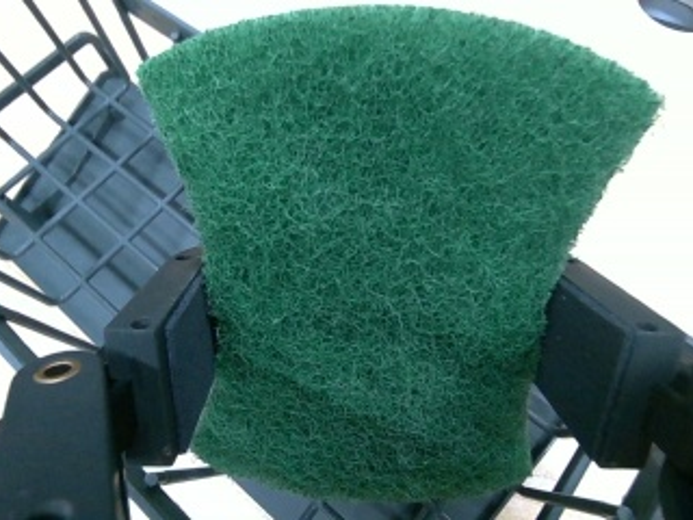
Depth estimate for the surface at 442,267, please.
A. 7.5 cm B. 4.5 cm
A. 7.5 cm
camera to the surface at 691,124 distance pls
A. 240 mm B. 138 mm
A. 240 mm
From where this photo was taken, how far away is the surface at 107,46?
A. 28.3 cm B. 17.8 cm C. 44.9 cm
B. 17.8 cm
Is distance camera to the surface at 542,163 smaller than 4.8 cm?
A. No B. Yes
A. No
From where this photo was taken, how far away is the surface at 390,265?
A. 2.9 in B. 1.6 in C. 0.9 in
A. 2.9 in
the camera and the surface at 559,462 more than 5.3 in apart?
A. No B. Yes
B. Yes
